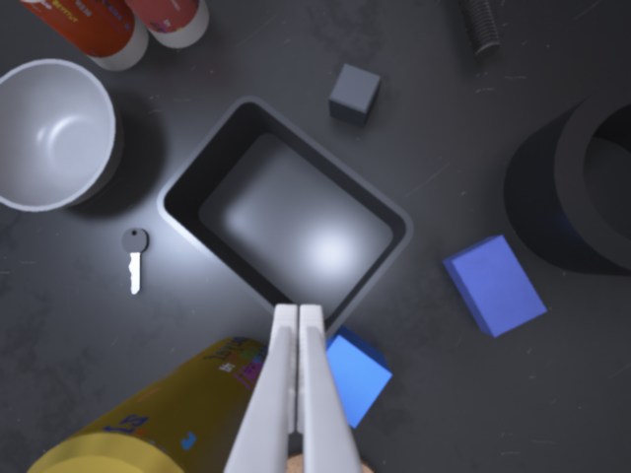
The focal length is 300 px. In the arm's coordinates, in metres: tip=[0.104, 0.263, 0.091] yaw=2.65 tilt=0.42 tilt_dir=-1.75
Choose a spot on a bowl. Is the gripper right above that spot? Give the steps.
Bowl: at (55, 136)
Going straight down, the gripper lands at: (318, 292)
Gap right in the image ≈ -0.200 m
Gap up in the image ≈ 0.108 m
Image right, in the arm's axes = (cos(yaw), sin(yaw)) = (cos(2.65), sin(2.65)) = (-0.882, 0.472)
Image up, in the arm's axes = (-sin(yaw), cos(yaw)) = (-0.472, -0.882)
Move = gap right · image right + gap up · image up = -0.200 · (-0.882, 0.472) + 0.108 · (-0.472, -0.882) = (0.125, -0.190) m
Target = tip + move = (0.104, 0.263) + (0.125, -0.190) = (0.229, 0.073) m
Distance to move = √(0.125² + (-0.190)²) = 0.227 m
Lined up (within 0.02 m)? 0.227 ≥ 0.02, so no
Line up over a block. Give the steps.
Block: at (356, 371)
Going straight down, the gripper lands at: (318, 292)
Gap right in the image ≈ 0.024 m
Gap up in the image ≈ -0.038 m
Image right, in the arm's axes = (cos(yaw), sin(yaw)) = (cos(2.65), sin(2.65)) = (-0.882, 0.472)
Image up, in the arm's axes = (-sin(yaw), cos(yaw)) = (-0.472, -0.882)
Move = gap right · image right + gap up · image up = 0.024 · (-0.882, 0.472) + (-0.038) · (-0.472, -0.882) = (-0.003, 0.045) m
Target = tip + move = (0.104, 0.263) + (-0.003, 0.045) = (0.101, 0.308) m
Distance to move = √((-0.003)² + 0.045²) = 0.045 m
Already lined up (within 0.02 m)? 0.045 ≥ 0.02, so no
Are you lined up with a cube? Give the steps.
Cube: at (354, 96)
Going straight down, the gripper lands at: (318, 292)
Gap right in the image ≈ 0.020 m
Gap up in the image ≈ 0.123 m
Image right, in the arm's axes = (cos(yaw), sin(yaw)) = (cos(2.65), sin(2.65)) = (-0.882, 0.472)
Image up, in the arm's axes = (-sin(yaw), cos(yaw)) = (-0.472, -0.882)
Move = gap right · image right + gap up · image up = 0.020 · (-0.882, 0.472) + 0.123 · (-0.472, -0.882) = (-0.076, -0.099) m
Target = tip + move = (0.104, 0.263) + (-0.076, -0.099) = (0.028, 0.164) m
Distance to move = √((-0.076)² + (-0.099)²) = 0.125 m
Lined up (within 0.02 m)? 0.125 ≥ 0.02, so no
